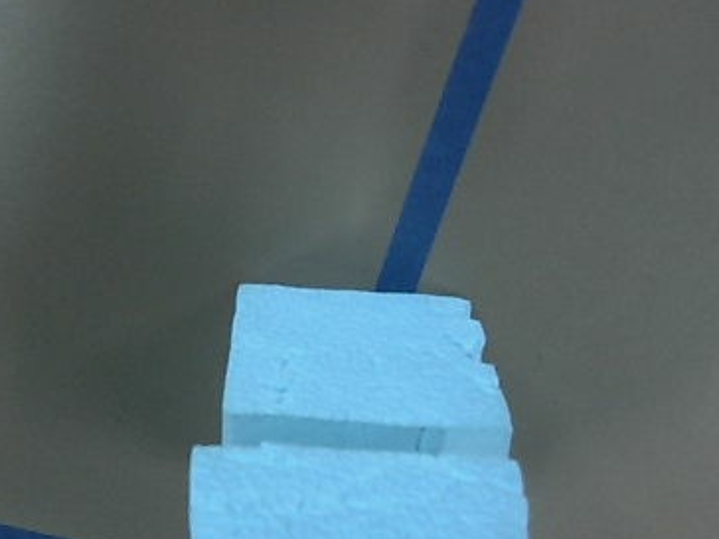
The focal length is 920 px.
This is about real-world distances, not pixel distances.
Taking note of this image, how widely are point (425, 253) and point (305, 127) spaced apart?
4.3cm

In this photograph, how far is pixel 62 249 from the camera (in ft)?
0.73

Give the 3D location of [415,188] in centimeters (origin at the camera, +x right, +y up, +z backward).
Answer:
(1.3, 1.9, -22.1)

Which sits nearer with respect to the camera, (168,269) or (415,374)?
(415,374)

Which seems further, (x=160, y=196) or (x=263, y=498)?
(x=160, y=196)

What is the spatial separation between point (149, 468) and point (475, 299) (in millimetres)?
101

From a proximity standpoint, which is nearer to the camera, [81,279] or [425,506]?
[425,506]

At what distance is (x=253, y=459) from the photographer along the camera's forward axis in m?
0.17

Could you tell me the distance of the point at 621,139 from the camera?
21.9 cm

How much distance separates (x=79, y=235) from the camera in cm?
22.2

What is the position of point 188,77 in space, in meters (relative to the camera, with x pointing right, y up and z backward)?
(-0.039, 0.044, -0.208)

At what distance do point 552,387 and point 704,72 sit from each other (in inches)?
3.38

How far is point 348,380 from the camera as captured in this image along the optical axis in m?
0.19

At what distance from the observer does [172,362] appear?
0.778 ft

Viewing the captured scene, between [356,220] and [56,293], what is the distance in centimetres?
7.9

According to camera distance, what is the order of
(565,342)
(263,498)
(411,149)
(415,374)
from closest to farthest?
(263,498) < (415,374) < (411,149) < (565,342)

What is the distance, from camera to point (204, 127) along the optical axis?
0.698 feet

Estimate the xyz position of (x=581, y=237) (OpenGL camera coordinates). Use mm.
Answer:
(54, 8, -228)

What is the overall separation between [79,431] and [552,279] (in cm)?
13.1

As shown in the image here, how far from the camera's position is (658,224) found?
22.8 cm

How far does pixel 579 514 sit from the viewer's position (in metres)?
0.26

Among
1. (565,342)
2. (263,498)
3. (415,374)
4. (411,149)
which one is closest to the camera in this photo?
(263,498)

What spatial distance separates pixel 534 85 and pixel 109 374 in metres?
0.13
